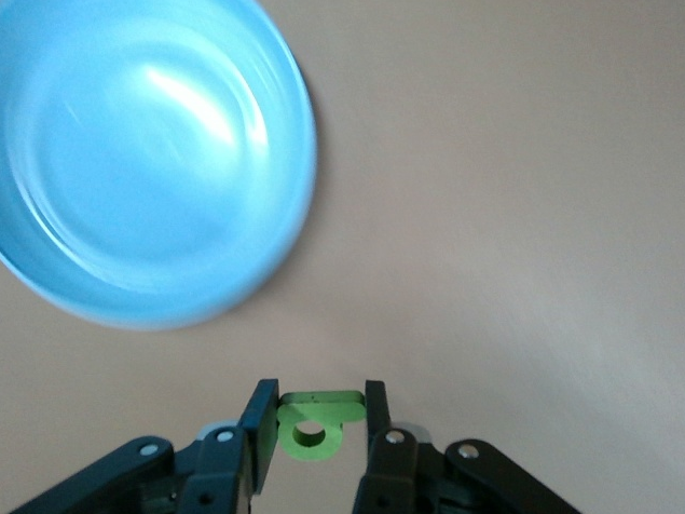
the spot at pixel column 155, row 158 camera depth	24.3 centimetres
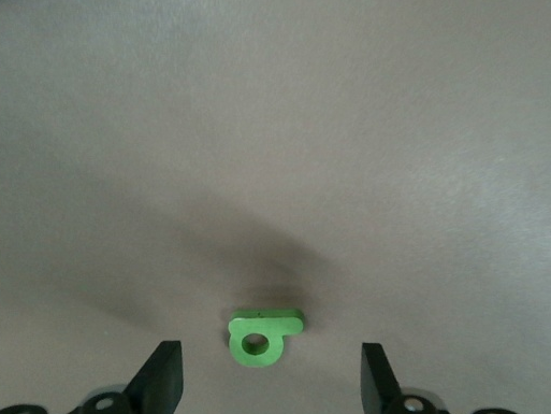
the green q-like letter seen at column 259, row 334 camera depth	18.6 centimetres
